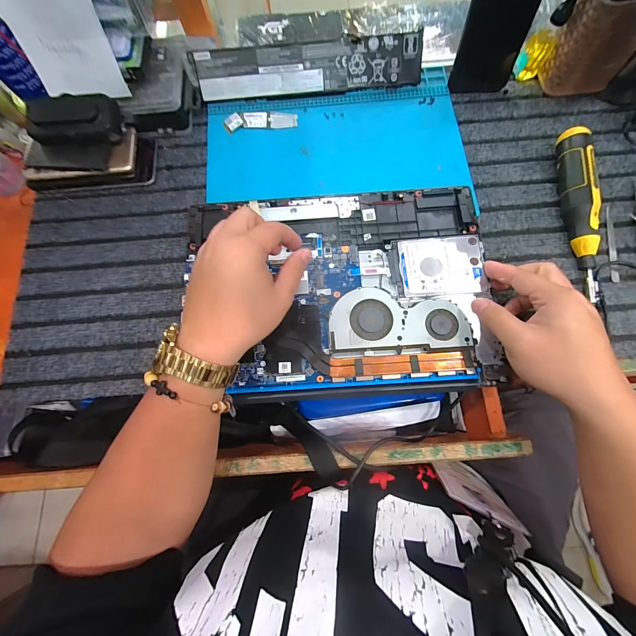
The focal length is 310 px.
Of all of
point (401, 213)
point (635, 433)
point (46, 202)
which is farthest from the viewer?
point (46, 202)

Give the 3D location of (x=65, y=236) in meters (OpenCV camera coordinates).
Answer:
(-0.340, -0.110, 0.415)

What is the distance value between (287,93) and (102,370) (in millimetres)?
447

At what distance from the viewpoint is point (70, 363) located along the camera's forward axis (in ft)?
1.183

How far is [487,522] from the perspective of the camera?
12.06 inches

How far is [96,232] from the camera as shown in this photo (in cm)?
41.3

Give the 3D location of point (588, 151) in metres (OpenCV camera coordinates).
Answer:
(0.323, -0.199, 0.369)

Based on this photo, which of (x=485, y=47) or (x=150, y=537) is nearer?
(x=150, y=537)

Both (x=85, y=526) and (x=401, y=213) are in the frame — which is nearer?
(x=85, y=526)

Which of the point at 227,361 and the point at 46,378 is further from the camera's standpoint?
the point at 46,378

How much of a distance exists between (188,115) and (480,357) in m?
0.499

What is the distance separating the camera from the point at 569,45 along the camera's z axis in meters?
0.395

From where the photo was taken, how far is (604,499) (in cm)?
26.4

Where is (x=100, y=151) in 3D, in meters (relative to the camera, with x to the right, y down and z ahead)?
(-0.277, -0.212, 0.393)

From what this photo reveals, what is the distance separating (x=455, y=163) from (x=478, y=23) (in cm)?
17.0

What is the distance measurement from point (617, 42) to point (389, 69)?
0.272 m

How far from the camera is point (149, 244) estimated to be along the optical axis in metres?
0.395

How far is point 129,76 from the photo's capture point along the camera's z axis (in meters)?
0.382

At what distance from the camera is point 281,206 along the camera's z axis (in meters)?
0.391

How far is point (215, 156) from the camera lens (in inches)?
16.81

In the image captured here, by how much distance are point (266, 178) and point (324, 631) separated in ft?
1.491

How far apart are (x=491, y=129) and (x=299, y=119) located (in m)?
0.270

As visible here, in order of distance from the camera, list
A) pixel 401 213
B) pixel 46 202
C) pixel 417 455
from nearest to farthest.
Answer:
pixel 417 455
pixel 401 213
pixel 46 202
